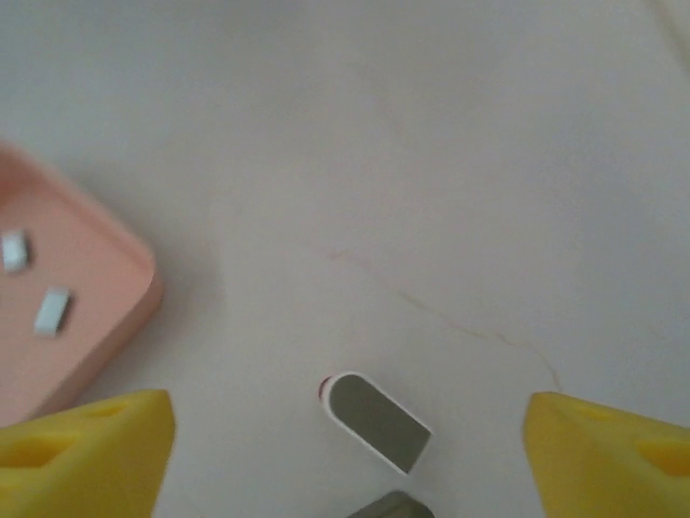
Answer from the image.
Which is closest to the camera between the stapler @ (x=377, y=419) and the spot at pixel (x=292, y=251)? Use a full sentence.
For the stapler @ (x=377, y=419) versus the spot at pixel (x=292, y=251), closer to the camera is the stapler @ (x=377, y=419).
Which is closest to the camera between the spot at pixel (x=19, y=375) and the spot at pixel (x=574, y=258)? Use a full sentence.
For the spot at pixel (x=19, y=375) versus the spot at pixel (x=574, y=258), closer to the camera is the spot at pixel (x=19, y=375).
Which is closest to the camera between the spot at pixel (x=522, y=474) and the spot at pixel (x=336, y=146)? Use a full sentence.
For the spot at pixel (x=522, y=474) versus the spot at pixel (x=336, y=146), closer to the camera is the spot at pixel (x=522, y=474).
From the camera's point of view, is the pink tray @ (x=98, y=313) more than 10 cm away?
Yes
